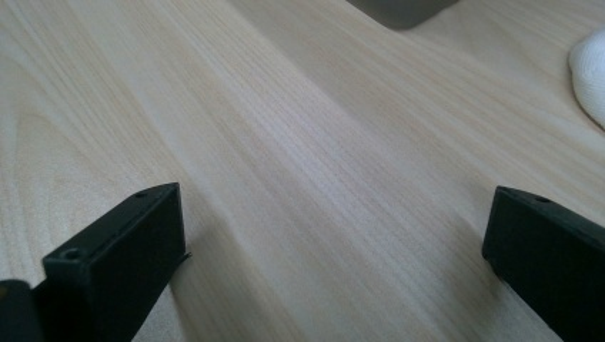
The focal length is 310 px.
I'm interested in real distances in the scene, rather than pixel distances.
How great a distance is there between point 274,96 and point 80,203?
3.08 inches

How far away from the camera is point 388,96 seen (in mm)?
124

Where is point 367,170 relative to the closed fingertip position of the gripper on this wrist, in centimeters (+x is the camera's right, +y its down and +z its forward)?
(1.4, -0.7, -0.3)

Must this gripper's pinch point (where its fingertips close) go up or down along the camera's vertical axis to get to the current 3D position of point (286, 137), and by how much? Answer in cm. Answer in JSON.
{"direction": "up", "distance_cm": 1.9}

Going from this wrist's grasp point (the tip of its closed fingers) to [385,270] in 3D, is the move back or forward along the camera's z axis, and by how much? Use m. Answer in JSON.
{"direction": "back", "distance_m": 0.019}

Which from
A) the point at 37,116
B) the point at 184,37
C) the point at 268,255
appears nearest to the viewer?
the point at 268,255

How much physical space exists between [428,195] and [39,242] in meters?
0.127

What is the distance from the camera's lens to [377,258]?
3.74 inches

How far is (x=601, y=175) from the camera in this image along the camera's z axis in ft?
0.355

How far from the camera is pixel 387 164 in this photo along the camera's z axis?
0.110 metres

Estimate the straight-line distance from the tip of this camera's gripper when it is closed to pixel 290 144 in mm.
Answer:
21

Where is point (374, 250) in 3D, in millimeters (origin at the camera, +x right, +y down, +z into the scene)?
(22, 25, 96)

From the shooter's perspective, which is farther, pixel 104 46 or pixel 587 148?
pixel 104 46

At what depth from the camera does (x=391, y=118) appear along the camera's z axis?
11.9cm

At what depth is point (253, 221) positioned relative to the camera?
10.0 cm

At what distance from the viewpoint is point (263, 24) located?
144 millimetres

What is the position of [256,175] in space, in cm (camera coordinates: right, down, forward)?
(-1.6, 0.2, 10.8)

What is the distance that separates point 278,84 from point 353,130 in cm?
3.6

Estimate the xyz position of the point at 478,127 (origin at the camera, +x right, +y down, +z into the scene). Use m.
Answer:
(0.067, -0.017, 0.118)

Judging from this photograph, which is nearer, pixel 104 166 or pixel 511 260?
pixel 511 260

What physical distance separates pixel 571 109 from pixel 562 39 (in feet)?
0.136

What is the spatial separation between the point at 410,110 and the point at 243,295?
0.090 metres

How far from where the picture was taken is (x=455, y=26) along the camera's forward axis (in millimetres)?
144

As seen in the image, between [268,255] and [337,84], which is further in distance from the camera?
[337,84]

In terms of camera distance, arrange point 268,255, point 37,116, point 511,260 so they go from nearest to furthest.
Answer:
point 511,260
point 268,255
point 37,116

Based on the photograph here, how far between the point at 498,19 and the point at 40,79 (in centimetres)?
20.6

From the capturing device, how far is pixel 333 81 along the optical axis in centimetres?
12.8
